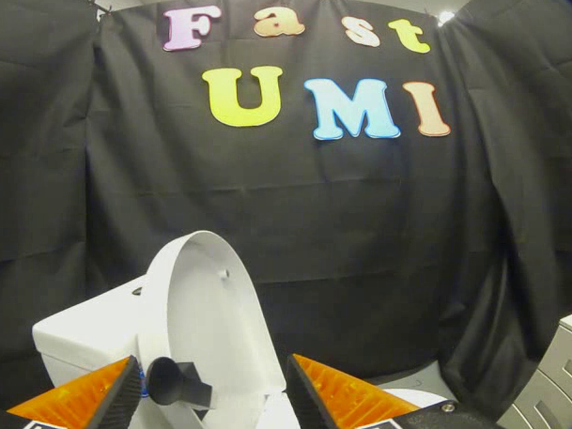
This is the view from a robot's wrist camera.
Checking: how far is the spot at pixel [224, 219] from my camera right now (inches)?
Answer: 44.2in
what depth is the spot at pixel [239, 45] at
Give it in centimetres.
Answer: 126.6cm
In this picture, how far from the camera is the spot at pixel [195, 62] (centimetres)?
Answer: 121.5cm
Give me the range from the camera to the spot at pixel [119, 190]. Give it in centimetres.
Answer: 101.6cm
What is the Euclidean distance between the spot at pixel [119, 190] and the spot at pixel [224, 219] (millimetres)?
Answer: 418mm
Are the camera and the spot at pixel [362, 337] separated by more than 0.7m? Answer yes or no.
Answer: Yes
